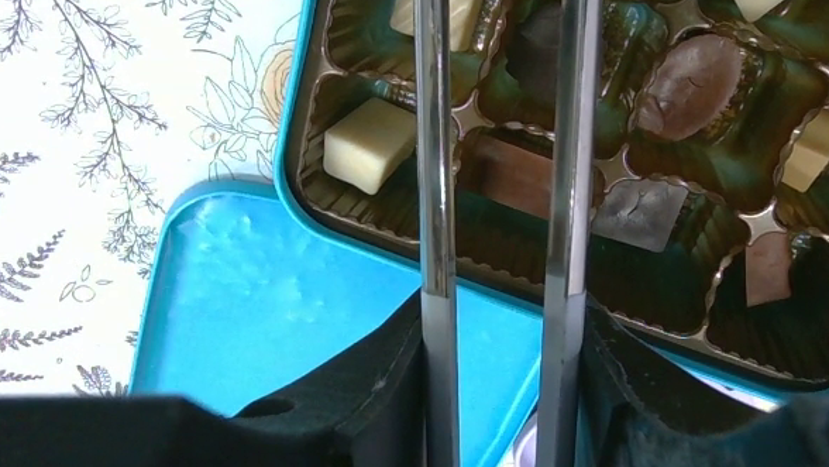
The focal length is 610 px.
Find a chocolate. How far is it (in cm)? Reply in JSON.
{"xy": [685, 98], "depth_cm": 18.7}
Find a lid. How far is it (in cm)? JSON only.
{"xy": [269, 295], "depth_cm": 24.8}
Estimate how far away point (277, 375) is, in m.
0.269
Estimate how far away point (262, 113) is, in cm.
21.3
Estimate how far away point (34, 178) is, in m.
0.199
